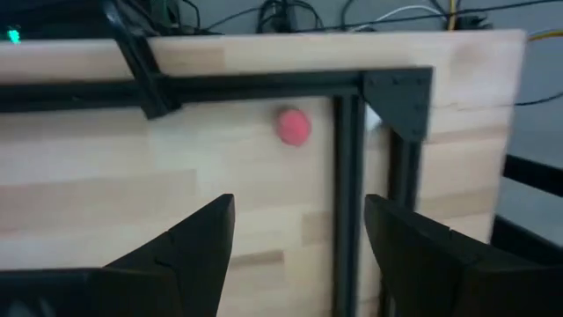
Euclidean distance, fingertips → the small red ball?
Roughly 11.8 centimeters
